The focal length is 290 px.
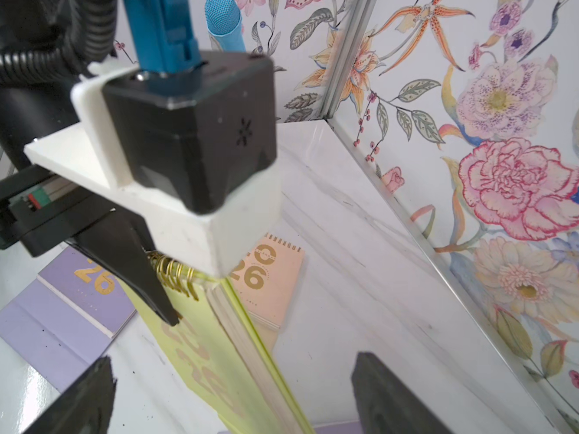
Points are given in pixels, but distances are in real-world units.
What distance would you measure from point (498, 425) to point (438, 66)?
0.510 m

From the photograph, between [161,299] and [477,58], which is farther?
[477,58]

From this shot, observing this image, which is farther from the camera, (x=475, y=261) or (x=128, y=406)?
(x=475, y=261)

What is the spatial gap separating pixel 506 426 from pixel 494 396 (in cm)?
3.2

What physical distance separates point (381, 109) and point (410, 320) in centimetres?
42.0

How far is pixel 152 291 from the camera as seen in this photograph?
12.8cm

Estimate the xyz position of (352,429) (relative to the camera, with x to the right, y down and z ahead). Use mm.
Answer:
(70, 239, 377)

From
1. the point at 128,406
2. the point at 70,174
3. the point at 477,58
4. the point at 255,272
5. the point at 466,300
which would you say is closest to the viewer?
the point at 70,174

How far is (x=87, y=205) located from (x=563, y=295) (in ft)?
1.875

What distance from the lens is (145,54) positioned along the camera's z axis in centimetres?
5.8

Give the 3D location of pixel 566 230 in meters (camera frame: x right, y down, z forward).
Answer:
(0.343, 0.015, 0.453)

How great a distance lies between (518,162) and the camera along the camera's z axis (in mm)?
485

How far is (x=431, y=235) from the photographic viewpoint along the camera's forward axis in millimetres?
629

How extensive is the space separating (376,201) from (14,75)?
2.073 ft

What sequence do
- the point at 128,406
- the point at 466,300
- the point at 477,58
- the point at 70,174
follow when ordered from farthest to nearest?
the point at 466,300 > the point at 477,58 > the point at 128,406 > the point at 70,174

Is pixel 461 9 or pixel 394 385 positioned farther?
pixel 461 9

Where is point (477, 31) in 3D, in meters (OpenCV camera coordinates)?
(0.278, -0.263, 0.507)

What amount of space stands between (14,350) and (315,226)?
1.607ft

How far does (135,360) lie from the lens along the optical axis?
0.345m

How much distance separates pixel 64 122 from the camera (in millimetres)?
102

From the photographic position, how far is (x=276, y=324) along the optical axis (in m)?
0.418

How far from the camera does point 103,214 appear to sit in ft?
0.345

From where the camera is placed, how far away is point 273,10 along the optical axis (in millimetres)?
615
